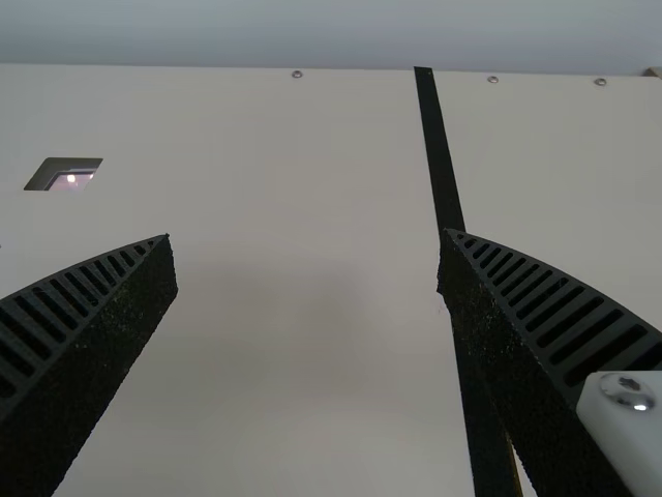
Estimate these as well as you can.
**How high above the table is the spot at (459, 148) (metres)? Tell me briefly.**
Measured up from the table, the spot at (459, 148) is at 0.000 metres.

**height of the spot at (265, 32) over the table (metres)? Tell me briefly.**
The spot at (265, 32) is 0.021 metres above the table.

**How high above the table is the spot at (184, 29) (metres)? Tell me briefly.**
Measured up from the table, the spot at (184, 29) is at 0.022 metres.

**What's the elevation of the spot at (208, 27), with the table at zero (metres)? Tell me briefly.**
Measured up from the table, the spot at (208, 27) is at 0.027 metres.

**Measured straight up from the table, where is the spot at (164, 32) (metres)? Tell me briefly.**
The spot at (164, 32) is 0.019 metres above the table.

